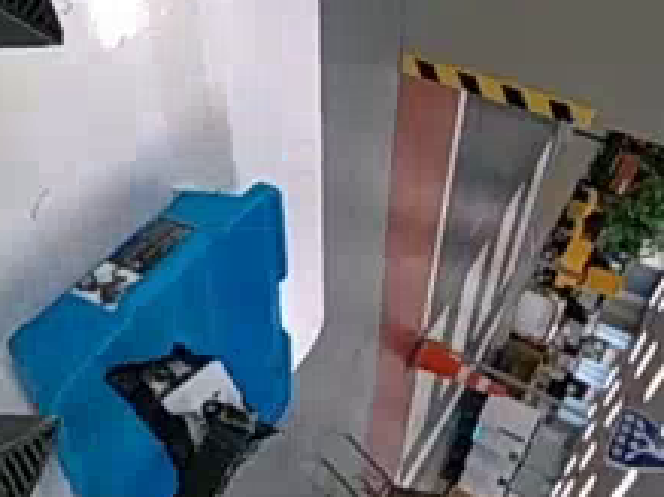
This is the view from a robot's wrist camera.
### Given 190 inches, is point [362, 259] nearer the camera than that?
Yes.

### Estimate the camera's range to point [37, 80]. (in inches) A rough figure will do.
Approximately 14 inches.

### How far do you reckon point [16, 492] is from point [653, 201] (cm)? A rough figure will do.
Approximately 1021 centimetres.

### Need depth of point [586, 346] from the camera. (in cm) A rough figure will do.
Approximately 868 centimetres.

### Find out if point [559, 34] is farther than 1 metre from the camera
Yes.

